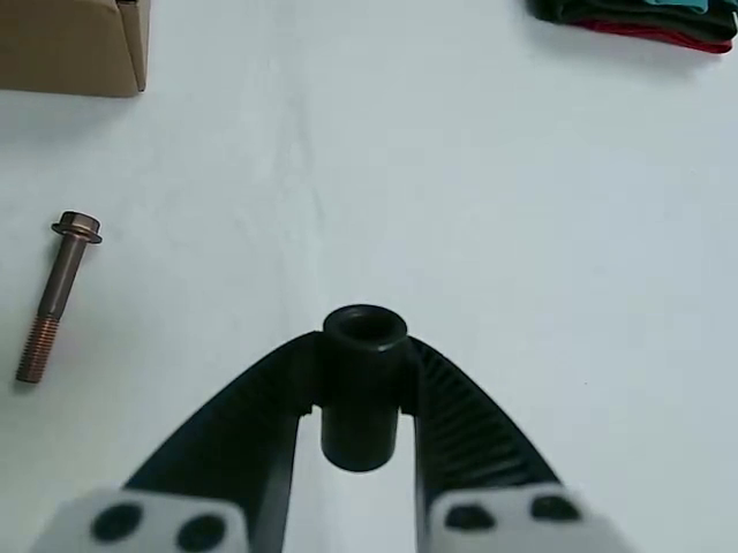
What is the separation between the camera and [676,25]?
1.197 feet

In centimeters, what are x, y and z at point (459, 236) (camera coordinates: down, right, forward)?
(-2.3, 4.5, 29.4)

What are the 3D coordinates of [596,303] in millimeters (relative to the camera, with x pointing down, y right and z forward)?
(16, 127, 305)

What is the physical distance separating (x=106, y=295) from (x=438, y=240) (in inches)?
6.61

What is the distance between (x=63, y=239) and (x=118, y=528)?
7.69 inches

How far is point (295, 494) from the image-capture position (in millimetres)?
233

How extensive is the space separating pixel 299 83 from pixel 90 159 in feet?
0.380

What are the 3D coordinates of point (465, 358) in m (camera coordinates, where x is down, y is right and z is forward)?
(0.043, 0.045, 0.274)

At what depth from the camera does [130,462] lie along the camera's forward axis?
22.1 cm

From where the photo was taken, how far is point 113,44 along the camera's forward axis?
9.00 inches

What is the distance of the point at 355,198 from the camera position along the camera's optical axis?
28.3 centimetres

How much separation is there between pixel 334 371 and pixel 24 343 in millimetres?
174

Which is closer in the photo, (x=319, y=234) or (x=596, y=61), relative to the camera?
(x=319, y=234)

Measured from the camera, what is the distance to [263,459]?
0.088 meters

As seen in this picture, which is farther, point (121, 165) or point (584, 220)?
point (584, 220)

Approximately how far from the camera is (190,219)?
0.841 ft

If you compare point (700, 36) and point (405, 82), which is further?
point (700, 36)

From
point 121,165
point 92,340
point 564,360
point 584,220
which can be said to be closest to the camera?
point 92,340

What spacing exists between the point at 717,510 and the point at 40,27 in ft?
1.347

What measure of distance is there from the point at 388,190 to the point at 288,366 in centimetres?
18.9

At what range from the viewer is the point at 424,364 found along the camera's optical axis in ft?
0.402

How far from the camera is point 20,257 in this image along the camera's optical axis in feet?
0.759

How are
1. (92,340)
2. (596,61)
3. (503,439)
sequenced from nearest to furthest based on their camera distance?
(503,439)
(92,340)
(596,61)
